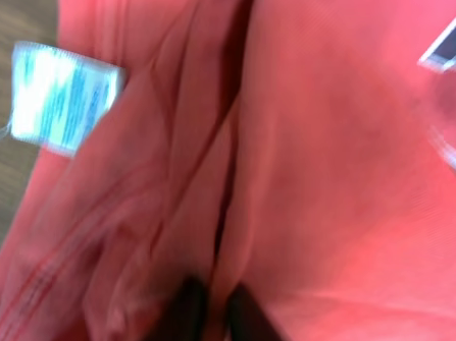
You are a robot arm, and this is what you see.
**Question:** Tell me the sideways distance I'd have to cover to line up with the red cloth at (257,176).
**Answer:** Maybe 1.5 centimeters to the right.

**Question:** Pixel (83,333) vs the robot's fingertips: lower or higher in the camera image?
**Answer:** Pixel (83,333) is lower in the camera image.

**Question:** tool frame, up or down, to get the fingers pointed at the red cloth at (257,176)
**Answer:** Shift up.

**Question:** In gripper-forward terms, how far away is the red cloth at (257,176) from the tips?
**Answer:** Roughly 3.0 centimeters.

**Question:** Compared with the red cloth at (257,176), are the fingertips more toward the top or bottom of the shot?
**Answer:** The fingertips are nearer the bottom of the shot than the red cloth at (257,176).

